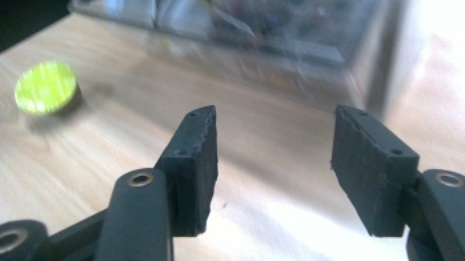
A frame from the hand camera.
Prompt: In the real world, how wide is the capsule at [47, 87]? (Unit: inches)
Response: 2.1 inches.

Prompt: How far would I have to move to get from the organiser at [249, 12] to the capsule at [47, 87] in a straight line? (Unit: inches)
Response: 8.0 inches.

Prompt: Is the capsule at [47, 87] nearer the camera than the organiser at [249, 12], or is it the reverse?
Response: The organiser.

